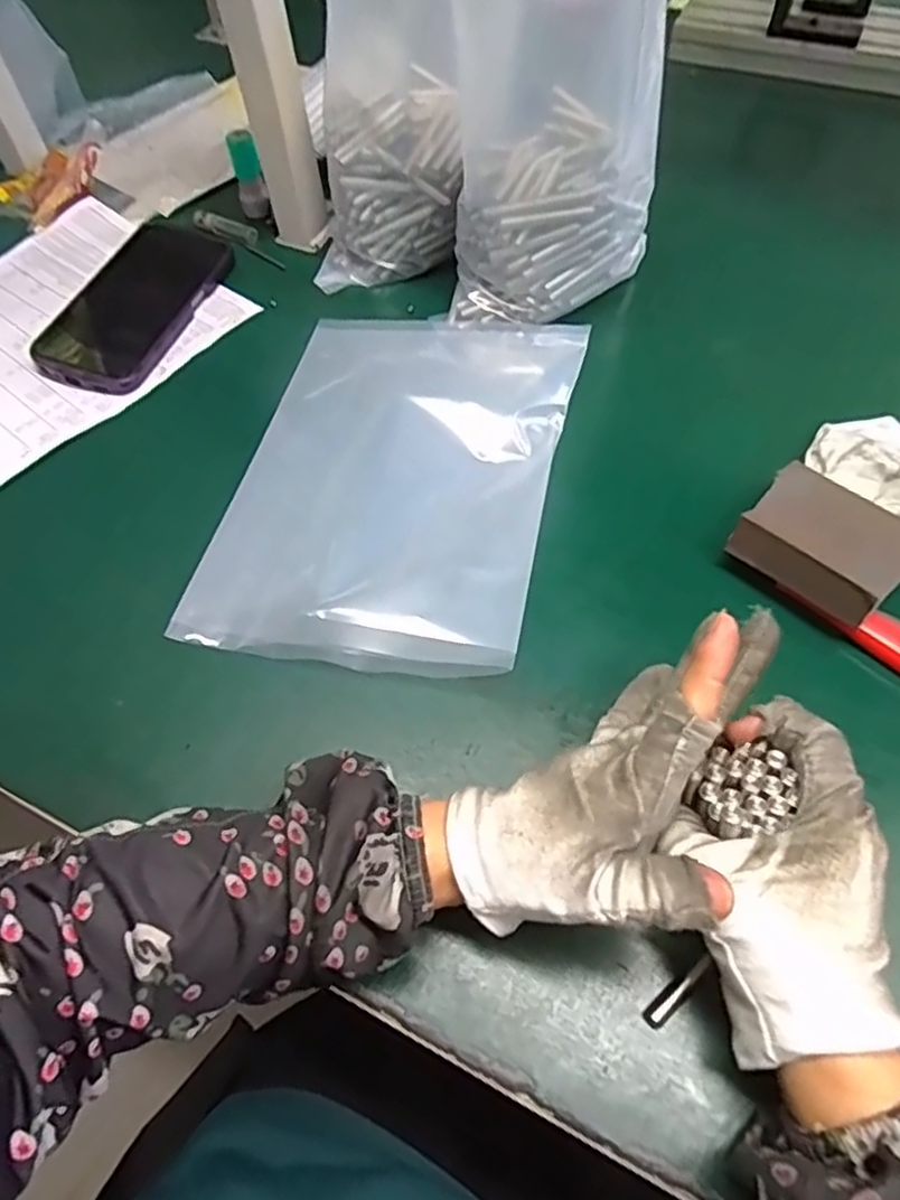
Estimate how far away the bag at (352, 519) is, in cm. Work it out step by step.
Opposite edges: (166, 634), (589, 330)
Real size across the view ~ 30.9 cm
Size in pixels = sqrt((589 - 166)**2 + (634 - 330)**2) = 521 px
Focal length ~ 740 px
Depth = focal length * real size / size in pixels = 740 * 30.9 / 521 = 43.9 cm
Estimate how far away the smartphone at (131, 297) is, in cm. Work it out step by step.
Opposite edges: (205, 233), (65, 384)
Real size across the view ~ 15.1 cm
Size in pixels = sqrt((205 - 65)**2 + (384 - 233)**2) = 206 px
Depth = focal length * real size / size in pixels = 740 * 15.1 / 206 = 54.2 cm
